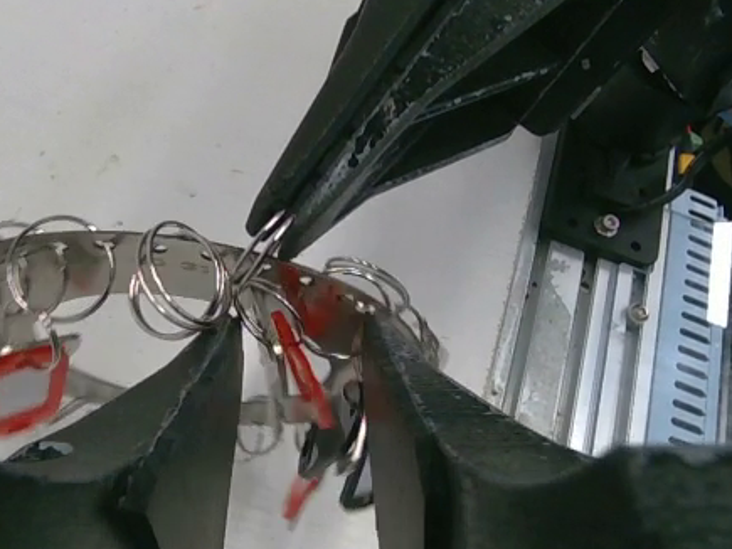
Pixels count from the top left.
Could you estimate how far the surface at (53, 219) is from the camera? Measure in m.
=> approximately 0.337 meters
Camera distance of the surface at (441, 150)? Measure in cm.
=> approximately 16.0 centimeters
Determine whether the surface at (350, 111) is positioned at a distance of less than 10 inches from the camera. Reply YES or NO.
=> YES
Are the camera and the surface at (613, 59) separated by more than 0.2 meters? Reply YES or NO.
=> NO
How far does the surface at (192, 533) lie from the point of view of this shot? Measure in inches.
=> approximately 3.7 inches
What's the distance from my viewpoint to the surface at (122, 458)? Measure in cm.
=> approximately 6.9 centimeters
